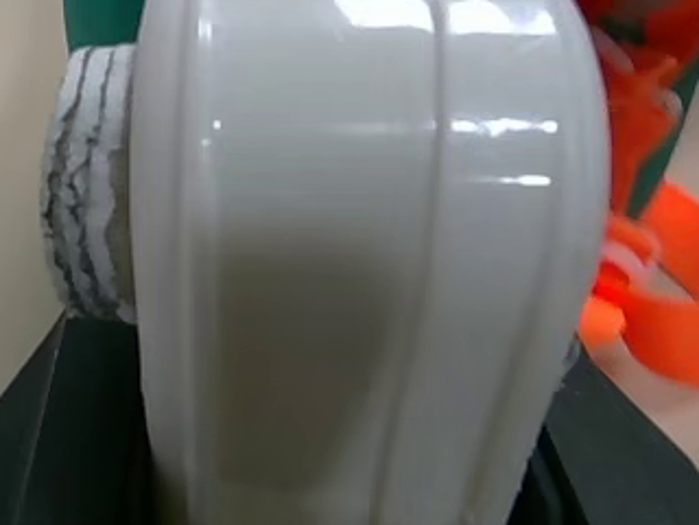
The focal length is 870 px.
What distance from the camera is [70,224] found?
0.061m

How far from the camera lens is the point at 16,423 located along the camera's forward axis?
0.064 metres

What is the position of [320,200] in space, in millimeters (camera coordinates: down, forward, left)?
(-4, 54, 2)

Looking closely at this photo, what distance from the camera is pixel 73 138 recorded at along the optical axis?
0.198 feet

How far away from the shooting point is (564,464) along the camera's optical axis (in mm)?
65

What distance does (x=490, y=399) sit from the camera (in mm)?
58

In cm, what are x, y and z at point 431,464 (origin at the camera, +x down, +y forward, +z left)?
(1.3, 5.9, -0.5)

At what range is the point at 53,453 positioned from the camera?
0.061 metres

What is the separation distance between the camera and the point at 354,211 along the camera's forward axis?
0.178ft

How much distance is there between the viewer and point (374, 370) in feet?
0.184

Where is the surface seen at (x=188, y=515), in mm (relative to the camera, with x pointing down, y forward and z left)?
(18, 60, 11)

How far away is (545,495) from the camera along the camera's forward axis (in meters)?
0.064
